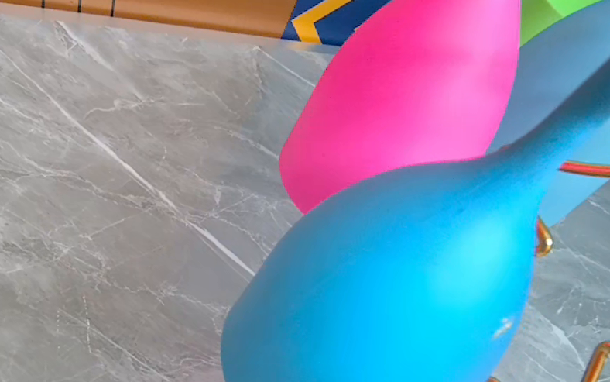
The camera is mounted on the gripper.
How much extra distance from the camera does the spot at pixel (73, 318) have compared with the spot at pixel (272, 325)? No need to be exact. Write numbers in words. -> One hundred fifty-three millimetres
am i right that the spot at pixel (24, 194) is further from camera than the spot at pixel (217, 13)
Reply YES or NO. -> NO
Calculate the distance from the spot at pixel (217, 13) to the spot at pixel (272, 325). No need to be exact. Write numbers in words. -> Five hundred four millimetres
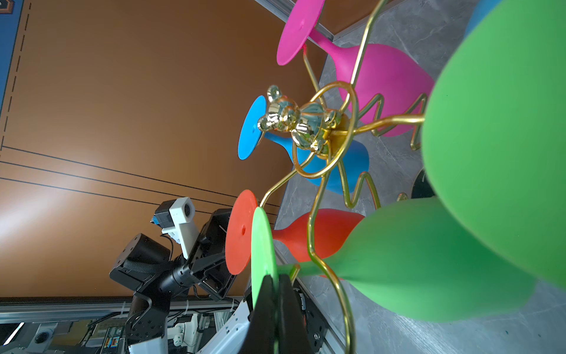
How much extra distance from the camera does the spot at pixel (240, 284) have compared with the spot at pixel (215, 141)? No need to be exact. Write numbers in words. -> One hundred thirty-four millimetres
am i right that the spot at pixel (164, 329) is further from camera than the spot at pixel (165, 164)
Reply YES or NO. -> NO
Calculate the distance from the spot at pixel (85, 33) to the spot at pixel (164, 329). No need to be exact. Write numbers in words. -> Six hundred fifty-seven millimetres
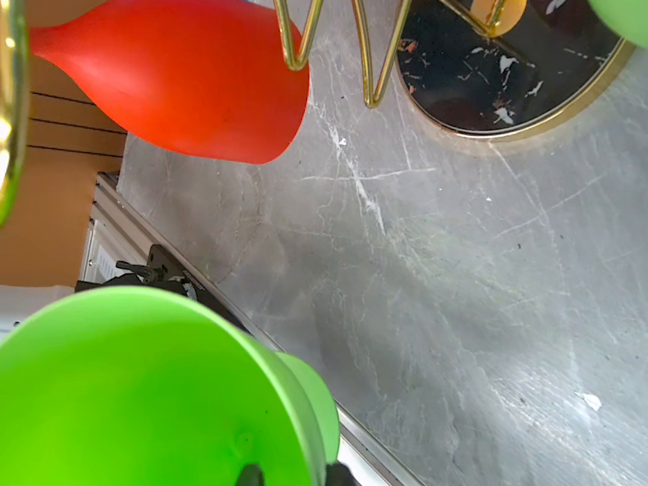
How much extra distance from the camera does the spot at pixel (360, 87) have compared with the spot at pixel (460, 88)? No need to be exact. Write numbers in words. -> Seventy-eight millimetres
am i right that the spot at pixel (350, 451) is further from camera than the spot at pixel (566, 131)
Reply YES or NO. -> YES
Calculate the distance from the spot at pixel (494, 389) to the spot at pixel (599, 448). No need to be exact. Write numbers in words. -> Sixty-four millimetres
